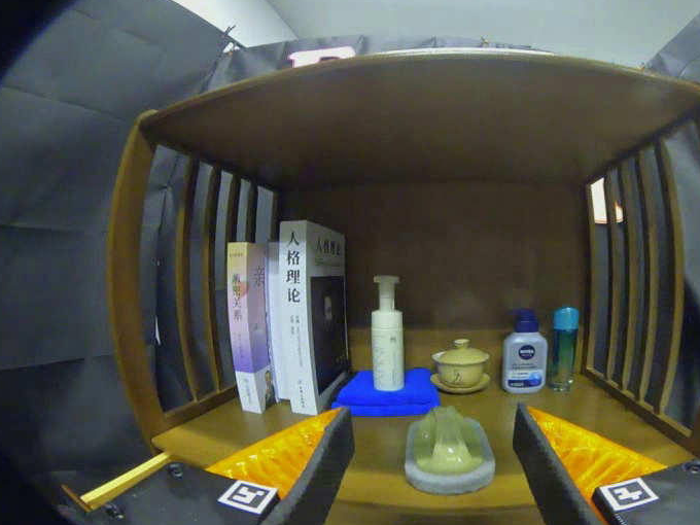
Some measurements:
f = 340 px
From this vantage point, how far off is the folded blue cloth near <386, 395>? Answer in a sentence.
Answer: The folded blue cloth near <386, 395> is at a depth of 39.3 cm.
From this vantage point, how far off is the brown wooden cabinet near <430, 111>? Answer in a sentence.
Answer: The brown wooden cabinet near <430, 111> is at a depth of 29.3 cm.
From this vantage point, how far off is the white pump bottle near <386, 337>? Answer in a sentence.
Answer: The white pump bottle near <386, 337> is at a depth of 44.3 cm.
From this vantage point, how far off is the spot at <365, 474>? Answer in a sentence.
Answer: The spot at <365, 474> is at a depth of 24.9 cm.
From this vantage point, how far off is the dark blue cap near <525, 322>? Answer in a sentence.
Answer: The dark blue cap near <525, 322> is at a depth of 40.3 cm.
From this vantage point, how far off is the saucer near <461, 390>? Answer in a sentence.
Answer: The saucer near <461, 390> is at a depth of 41.9 cm.
